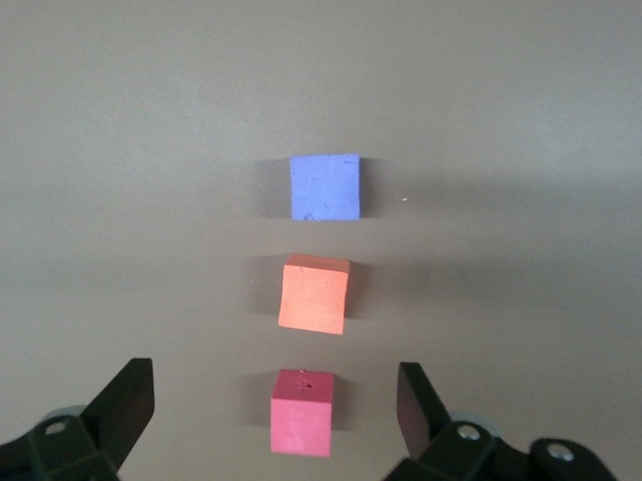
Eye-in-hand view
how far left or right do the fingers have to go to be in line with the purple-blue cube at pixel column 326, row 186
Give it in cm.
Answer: right 3.1 centimeters
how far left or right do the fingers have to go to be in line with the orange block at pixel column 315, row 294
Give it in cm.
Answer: right 2.2 centimeters
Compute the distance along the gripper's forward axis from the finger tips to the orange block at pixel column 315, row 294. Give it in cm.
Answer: 22.3 centimeters
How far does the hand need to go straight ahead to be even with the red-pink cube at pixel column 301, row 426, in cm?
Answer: 23.4 centimeters
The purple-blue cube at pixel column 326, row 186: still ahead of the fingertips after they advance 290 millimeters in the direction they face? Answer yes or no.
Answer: no
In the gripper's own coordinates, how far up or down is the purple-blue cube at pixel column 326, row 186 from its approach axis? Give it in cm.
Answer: up 8.1 centimeters
